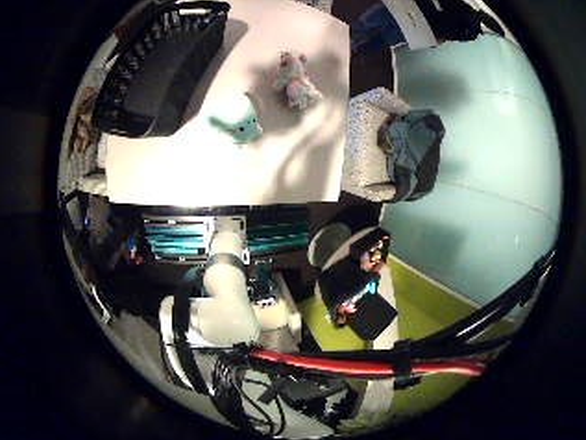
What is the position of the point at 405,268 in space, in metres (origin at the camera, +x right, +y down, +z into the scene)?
(1.453, 0.744, 1.472)

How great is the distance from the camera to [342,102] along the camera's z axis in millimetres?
334

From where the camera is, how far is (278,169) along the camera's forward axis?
0.370 m

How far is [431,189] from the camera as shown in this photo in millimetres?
826

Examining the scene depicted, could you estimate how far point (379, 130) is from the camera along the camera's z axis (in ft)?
2.475

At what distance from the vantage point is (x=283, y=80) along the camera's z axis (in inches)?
8.83

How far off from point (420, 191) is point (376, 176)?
47.6cm

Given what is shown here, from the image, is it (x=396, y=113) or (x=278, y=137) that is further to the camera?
(x=396, y=113)

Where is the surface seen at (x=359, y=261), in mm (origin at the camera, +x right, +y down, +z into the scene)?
(493, 336, 985)

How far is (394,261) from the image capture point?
164.7 centimetres

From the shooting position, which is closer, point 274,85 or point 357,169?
point 274,85

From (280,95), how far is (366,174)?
843mm

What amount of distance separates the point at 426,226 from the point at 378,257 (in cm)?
84.2

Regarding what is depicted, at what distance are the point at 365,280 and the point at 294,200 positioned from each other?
2.481 ft

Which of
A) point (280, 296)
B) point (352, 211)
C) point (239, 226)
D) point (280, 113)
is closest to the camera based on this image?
point (280, 113)

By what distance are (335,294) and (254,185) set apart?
84.1cm

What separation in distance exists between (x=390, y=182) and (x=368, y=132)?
0.518 m

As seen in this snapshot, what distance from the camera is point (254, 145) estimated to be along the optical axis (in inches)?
12.59

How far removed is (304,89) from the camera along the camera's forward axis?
0.764ft

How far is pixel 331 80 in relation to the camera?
0.288 m

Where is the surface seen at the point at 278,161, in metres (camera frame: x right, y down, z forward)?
(-0.044, -0.159, 0.360)

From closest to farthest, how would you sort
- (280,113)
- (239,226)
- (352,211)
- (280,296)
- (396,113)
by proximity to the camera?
(280,113) < (239,226) < (396,113) < (280,296) < (352,211)

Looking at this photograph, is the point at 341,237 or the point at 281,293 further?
the point at 341,237
